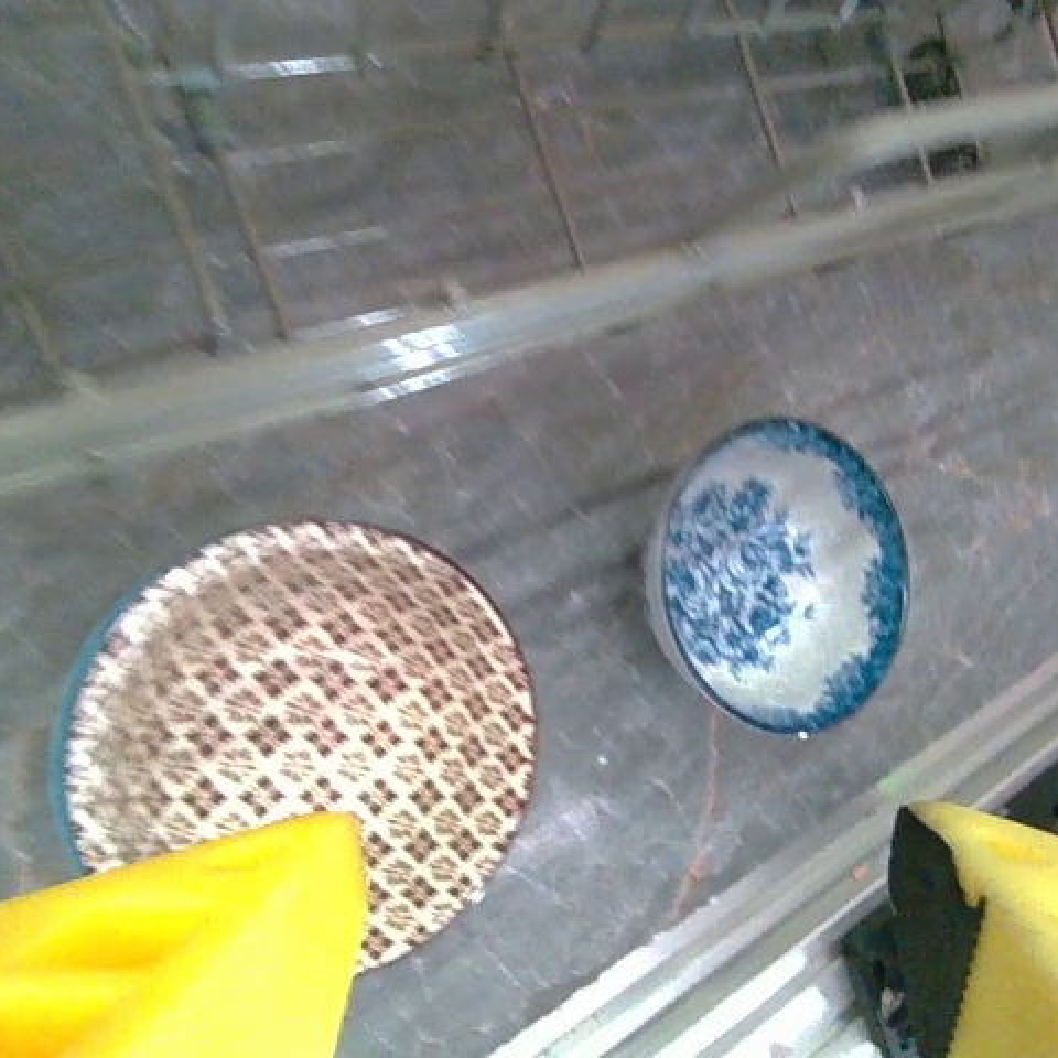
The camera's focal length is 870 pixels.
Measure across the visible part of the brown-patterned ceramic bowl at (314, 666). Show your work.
Real span ~ 11.8 cm
Edge pixels: (87, 646), (526, 802)
Apparent span = sqrt((526 - 87)**2 + (802 - 646)**2) = 466 px
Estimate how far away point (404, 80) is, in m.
0.320
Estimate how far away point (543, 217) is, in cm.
34.4
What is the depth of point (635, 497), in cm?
35.3
